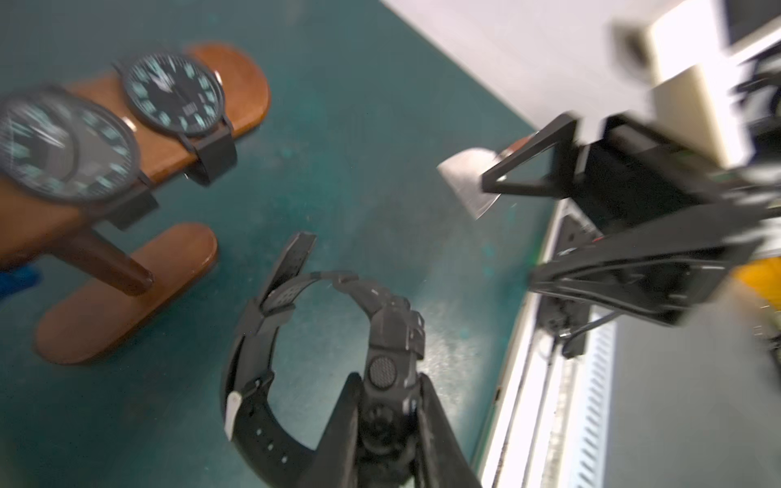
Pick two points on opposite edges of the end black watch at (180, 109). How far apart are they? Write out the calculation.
Real size: about 3.9 cm
Edges: (156, 131), (217, 77)
Size in pixels = sqrt((217 - 156)^2 + (131 - 77)^2) = 81 px
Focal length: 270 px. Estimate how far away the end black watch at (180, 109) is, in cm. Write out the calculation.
Depth = focal length * real size / size in pixels = 270 * 3.9 / 81 = 13.0 cm
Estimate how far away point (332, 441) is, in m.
0.063
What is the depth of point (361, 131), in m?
0.370
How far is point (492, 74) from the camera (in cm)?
55.6
